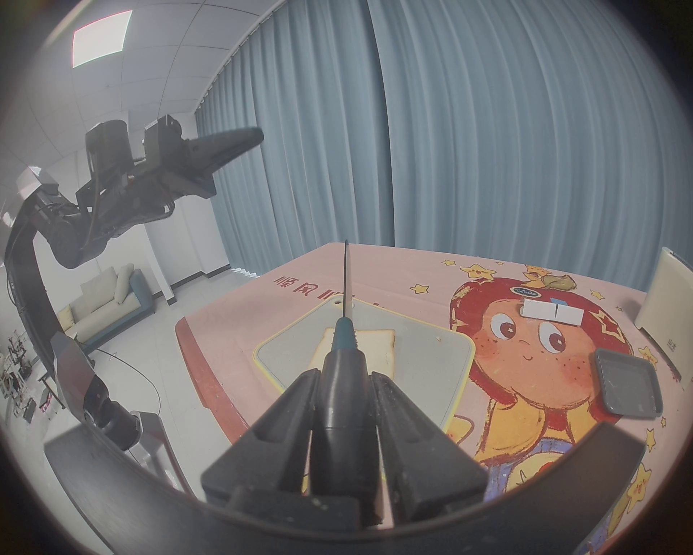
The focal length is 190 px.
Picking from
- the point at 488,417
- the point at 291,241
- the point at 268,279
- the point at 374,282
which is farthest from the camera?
the point at 291,241

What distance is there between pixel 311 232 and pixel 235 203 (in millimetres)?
1368

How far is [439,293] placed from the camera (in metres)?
0.325

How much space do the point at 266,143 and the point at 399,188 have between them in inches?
50.53

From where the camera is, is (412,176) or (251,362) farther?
(412,176)

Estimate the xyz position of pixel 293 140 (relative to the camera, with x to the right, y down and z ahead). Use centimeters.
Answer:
(-40.3, -105.3, 120.5)

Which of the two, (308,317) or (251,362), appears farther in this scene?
(308,317)

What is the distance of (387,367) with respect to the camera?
0.631 feet

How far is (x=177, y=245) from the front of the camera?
2.436 meters

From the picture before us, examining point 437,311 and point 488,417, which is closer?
point 488,417

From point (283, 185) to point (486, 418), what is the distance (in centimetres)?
176.3

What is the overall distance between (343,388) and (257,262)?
8.402 ft

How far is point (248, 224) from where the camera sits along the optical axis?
2056 mm

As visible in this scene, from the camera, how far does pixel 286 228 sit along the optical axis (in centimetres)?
168.2

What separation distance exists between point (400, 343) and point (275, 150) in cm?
173.5

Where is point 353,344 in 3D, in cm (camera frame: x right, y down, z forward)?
(0.3, 3.0, 8.1)

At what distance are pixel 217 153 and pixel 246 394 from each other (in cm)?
26.3

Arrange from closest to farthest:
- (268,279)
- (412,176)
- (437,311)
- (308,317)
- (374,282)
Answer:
(437,311) → (308,317) → (374,282) → (268,279) → (412,176)

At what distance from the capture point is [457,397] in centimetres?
15.2

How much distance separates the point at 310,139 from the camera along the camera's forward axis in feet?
3.723

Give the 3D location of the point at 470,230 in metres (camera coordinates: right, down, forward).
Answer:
(0.624, -0.239, 0.831)

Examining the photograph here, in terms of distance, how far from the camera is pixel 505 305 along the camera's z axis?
26.3 centimetres

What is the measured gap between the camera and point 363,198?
3.582ft
